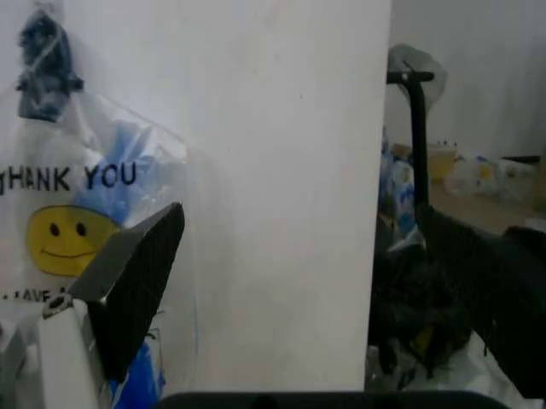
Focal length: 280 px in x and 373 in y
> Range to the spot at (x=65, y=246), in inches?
16.3 in
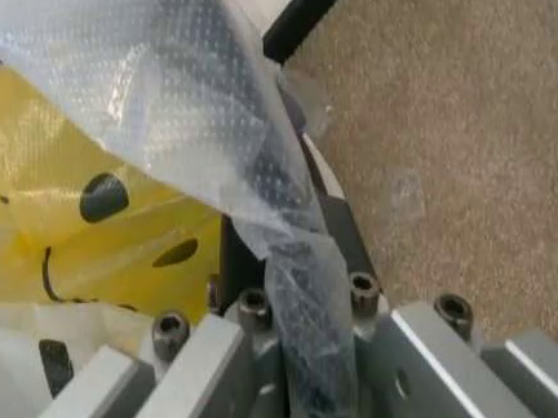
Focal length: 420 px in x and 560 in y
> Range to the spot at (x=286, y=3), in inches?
18.9 in
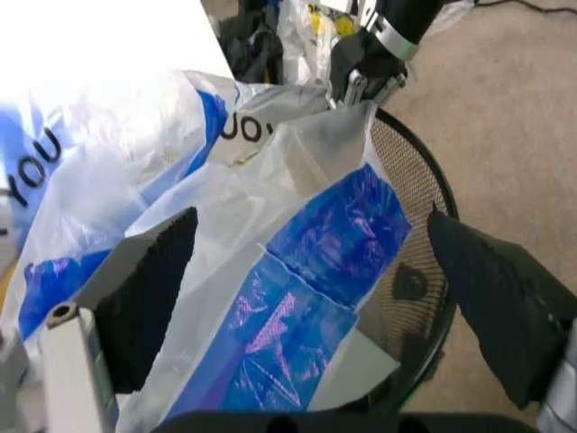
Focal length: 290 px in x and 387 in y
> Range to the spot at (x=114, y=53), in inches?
17.7 in
